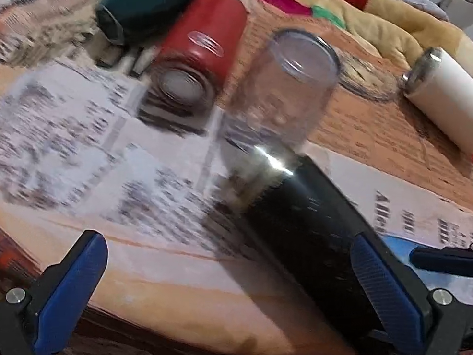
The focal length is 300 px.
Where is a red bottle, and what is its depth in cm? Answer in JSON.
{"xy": [194, 61], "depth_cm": 19.2}
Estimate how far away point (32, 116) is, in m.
0.199
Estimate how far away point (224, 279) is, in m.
0.174
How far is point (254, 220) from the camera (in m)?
0.157
